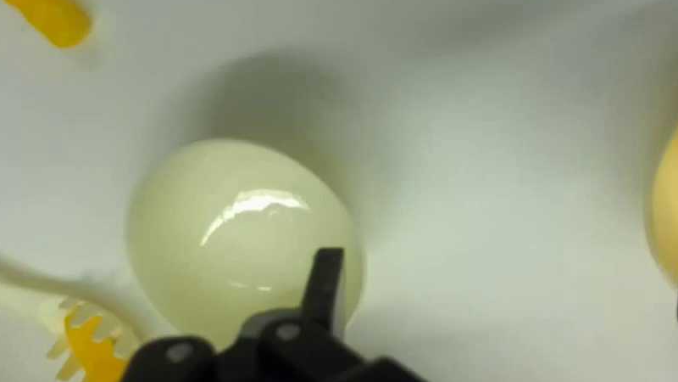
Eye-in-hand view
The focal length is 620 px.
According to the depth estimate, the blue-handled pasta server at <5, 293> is 27.6 centimeters from the camera.
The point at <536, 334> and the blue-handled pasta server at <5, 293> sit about 22.1 centimeters from each other.
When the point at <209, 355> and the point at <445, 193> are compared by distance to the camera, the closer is the point at <209, 355>.
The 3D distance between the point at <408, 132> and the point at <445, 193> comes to 2.6 centimeters.
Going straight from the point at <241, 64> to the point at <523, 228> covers 11.4 centimeters.
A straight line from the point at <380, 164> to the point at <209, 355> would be 12.2 centimeters long.
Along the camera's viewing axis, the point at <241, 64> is 21.8 centimeters out.
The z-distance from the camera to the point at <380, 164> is 22.1 centimeters.
